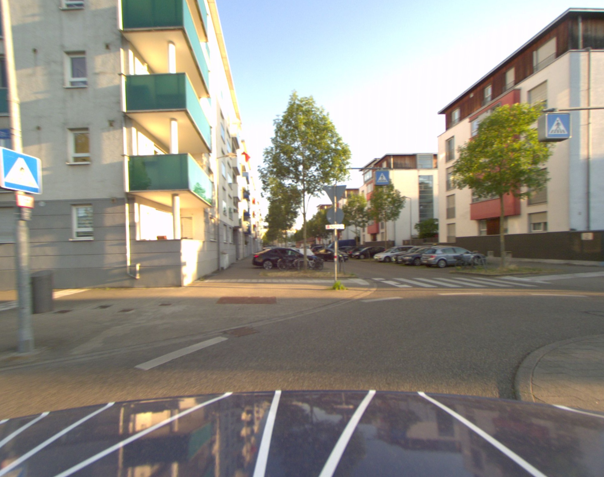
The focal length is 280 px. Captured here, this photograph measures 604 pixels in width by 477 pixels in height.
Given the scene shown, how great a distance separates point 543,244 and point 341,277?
14527 millimetres

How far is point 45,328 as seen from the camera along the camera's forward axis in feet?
18.2

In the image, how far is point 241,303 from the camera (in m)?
8.16

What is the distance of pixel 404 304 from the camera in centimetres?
858

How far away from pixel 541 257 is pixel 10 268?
28359mm

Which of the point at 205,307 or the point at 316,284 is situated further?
the point at 316,284

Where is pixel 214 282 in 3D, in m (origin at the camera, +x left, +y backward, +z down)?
(4.06, -12.27, 1.98)

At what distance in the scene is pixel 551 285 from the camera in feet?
41.2

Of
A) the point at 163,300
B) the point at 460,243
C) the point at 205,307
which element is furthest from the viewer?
the point at 460,243

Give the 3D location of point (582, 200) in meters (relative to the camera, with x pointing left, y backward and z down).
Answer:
(-16.38, -18.11, -2.17)

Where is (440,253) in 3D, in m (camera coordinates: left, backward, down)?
(-9.32, -20.04, 1.09)

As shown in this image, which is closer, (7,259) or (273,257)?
(7,259)

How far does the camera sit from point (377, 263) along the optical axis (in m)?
27.2

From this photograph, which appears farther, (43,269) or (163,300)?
(43,269)

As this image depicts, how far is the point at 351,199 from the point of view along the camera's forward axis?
39907mm

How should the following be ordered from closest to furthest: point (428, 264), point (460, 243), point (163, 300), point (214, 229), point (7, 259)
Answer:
point (163, 300)
point (7, 259)
point (214, 229)
point (428, 264)
point (460, 243)

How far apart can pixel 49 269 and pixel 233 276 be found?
7654 mm

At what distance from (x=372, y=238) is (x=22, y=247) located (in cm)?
4611

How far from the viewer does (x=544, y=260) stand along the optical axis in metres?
19.4

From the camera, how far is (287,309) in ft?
25.2

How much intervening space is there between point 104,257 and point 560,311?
14.2 meters

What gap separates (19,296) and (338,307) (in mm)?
11047

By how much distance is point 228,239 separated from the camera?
21.9 metres
